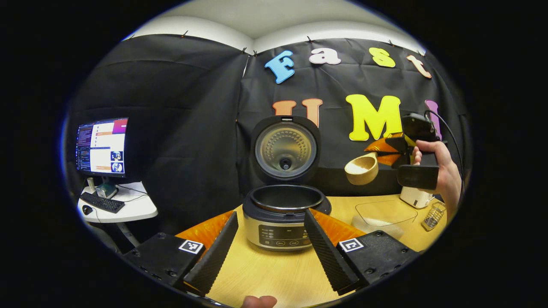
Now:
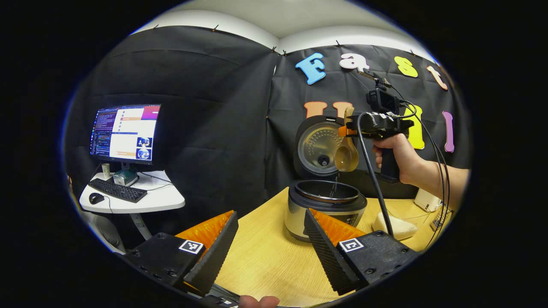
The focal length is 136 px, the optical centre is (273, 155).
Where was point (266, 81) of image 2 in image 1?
[234, 83]
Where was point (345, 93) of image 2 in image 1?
[315, 89]
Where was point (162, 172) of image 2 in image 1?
[140, 183]
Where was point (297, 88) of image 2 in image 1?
[266, 88]
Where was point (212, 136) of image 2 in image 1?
[182, 144]
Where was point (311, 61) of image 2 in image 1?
[281, 60]
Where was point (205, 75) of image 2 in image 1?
[173, 83]
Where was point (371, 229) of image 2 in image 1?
hidden
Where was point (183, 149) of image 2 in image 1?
[156, 160]
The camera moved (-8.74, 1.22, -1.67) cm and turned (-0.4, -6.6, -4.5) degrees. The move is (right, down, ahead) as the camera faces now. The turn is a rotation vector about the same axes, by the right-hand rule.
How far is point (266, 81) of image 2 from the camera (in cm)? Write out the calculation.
Match in image 1: (234, 83)
Lens distortion: too large to triangulate
Depth by eye ≈ 94.1 cm
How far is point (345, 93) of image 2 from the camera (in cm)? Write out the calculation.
Match in image 1: (315, 89)
Lens distortion: too large to triangulate
Depth by eye ≈ 70.2 cm
